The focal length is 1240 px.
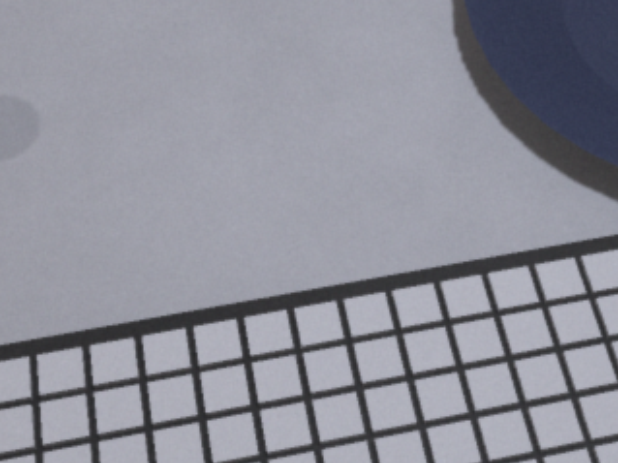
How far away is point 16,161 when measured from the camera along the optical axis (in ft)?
1.75

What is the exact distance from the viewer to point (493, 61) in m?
0.53

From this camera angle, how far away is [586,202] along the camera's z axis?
0.51 m

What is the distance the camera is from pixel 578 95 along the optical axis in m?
0.53

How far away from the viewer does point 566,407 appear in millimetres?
448
